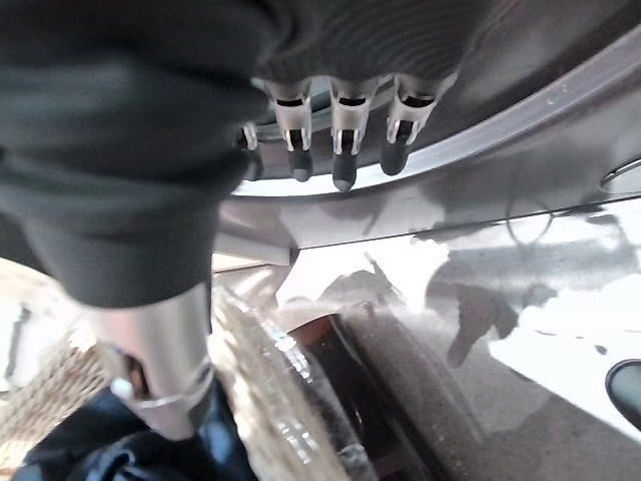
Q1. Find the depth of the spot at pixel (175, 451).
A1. Roughly 0.128 meters

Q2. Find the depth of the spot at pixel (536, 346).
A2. Roughly 0.415 meters

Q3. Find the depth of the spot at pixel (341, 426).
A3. Roughly 0.163 meters

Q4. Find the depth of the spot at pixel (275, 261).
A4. Roughly 0.710 meters

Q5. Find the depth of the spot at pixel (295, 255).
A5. Roughly 0.753 meters

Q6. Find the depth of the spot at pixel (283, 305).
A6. Roughly 0.747 meters

